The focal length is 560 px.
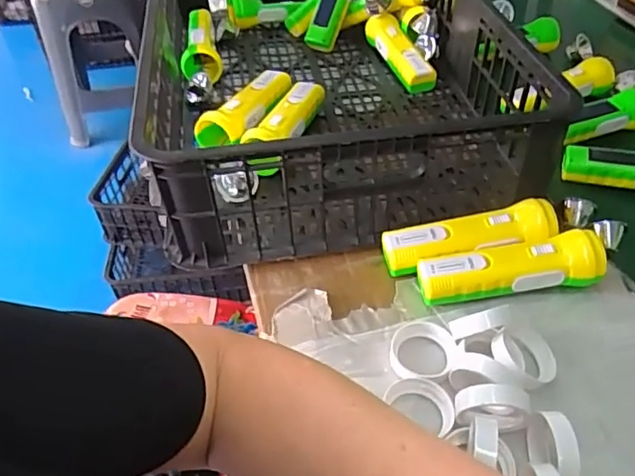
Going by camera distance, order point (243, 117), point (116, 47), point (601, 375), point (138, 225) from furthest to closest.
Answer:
point (116, 47) > point (138, 225) > point (243, 117) > point (601, 375)

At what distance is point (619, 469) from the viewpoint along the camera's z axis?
0.38 metres

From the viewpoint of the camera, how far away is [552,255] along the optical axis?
0.46 metres

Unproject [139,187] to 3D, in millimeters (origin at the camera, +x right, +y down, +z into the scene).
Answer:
(-453, -129, 1470)

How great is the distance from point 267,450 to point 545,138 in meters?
0.34

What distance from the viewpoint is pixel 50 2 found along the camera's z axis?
131.4 cm

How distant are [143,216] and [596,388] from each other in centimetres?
111.0

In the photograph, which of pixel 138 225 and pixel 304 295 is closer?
pixel 304 295

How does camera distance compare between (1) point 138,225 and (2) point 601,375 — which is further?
(1) point 138,225

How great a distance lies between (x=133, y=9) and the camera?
1.40 meters

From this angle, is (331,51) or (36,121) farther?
(36,121)

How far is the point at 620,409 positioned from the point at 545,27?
53.0 centimetres

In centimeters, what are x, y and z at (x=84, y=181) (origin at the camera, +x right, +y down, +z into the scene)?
(-76.6, -18.7, 191.0)

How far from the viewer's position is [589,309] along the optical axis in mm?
465

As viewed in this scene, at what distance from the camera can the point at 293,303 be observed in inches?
19.62

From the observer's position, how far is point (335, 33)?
0.77 meters

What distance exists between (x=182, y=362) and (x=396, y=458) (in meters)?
0.12

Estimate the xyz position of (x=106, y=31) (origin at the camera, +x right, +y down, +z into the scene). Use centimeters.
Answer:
(-61.3, -60.6, 168.8)

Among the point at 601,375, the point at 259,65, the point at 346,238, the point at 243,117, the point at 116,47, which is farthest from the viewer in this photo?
the point at 116,47

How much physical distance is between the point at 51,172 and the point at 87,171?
0.14 metres

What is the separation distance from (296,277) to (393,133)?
0.17 metres

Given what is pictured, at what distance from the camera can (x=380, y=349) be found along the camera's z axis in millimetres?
455

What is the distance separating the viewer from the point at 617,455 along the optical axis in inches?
15.27
